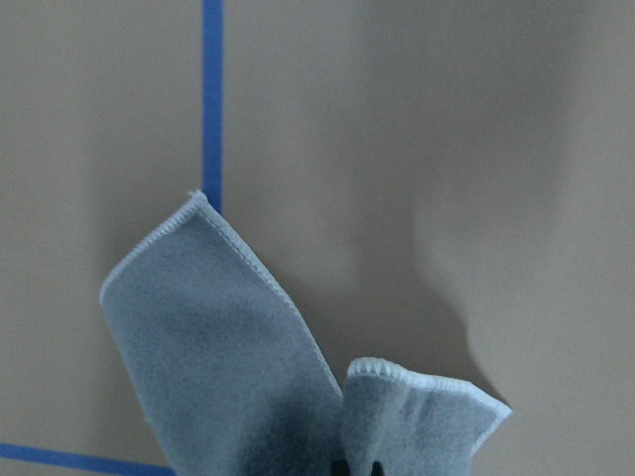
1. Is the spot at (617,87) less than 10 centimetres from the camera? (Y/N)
N
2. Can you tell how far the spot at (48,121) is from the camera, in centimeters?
21.0
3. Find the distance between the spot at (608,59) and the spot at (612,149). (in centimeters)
3.7
